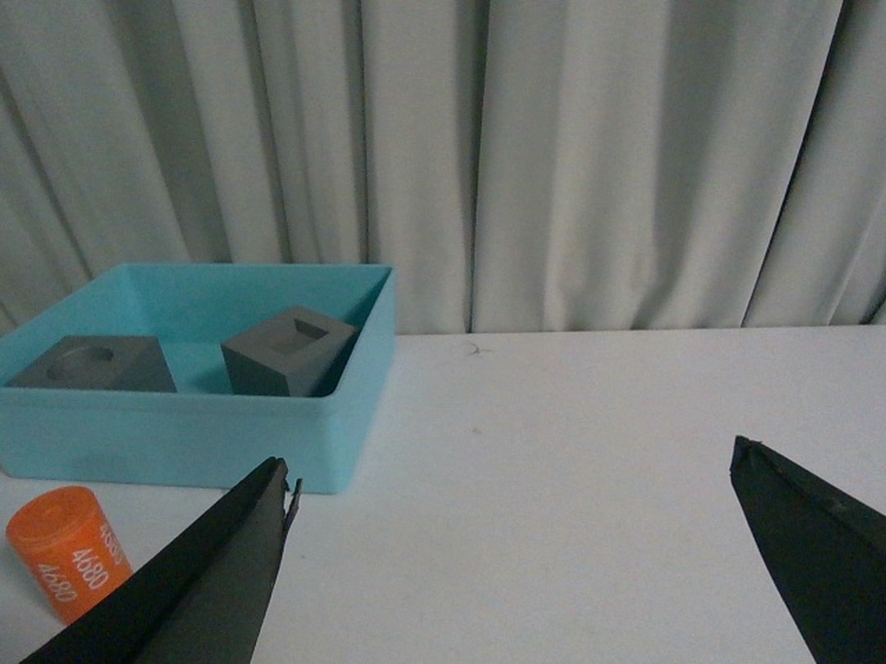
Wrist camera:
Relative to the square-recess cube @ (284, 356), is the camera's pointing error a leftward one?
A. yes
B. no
B. no

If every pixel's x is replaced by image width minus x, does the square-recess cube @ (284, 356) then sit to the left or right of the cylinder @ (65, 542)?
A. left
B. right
A. left

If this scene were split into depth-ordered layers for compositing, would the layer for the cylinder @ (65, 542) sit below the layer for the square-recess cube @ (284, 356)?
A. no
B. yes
A. no

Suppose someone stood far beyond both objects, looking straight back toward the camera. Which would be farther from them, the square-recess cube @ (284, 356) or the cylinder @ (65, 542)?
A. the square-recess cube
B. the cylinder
B. the cylinder

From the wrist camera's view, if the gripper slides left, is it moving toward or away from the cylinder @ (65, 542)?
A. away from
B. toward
B. toward

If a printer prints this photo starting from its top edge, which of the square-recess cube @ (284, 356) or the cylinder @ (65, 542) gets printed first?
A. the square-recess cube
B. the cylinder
A. the square-recess cube

